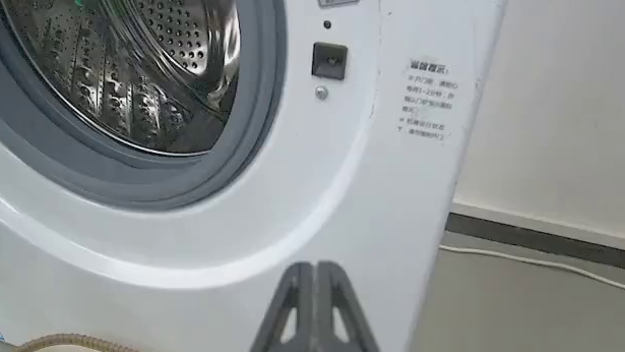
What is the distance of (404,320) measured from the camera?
44.1 centimetres

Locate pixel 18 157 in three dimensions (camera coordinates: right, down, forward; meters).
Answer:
(-0.311, -0.020, 0.538)

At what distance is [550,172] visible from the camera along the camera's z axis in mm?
941

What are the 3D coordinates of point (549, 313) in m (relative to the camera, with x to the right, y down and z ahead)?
(0.417, 0.237, 0.845)

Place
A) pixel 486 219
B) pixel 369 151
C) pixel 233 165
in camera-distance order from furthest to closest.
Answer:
pixel 486 219
pixel 233 165
pixel 369 151

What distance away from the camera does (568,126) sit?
0.90m

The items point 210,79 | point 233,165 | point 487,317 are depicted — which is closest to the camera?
point 233,165

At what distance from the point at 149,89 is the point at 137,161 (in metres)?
0.08

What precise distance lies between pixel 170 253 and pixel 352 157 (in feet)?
0.77

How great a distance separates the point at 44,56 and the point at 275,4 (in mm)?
335

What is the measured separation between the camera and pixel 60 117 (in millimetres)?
583

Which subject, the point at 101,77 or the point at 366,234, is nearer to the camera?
the point at 366,234

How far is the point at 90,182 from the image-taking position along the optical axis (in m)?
0.52

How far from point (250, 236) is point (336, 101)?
15.7 cm

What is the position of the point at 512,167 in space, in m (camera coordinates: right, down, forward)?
(0.374, -0.015, 0.957)

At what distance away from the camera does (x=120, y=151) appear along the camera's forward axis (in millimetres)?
575

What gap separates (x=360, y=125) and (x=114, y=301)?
1.172ft

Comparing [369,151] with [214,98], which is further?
[214,98]

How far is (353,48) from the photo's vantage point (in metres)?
0.38

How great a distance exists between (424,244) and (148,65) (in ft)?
1.11

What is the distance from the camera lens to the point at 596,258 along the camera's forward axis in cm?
94.6

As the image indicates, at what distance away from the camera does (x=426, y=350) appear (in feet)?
2.51

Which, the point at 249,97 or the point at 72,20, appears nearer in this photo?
the point at 249,97
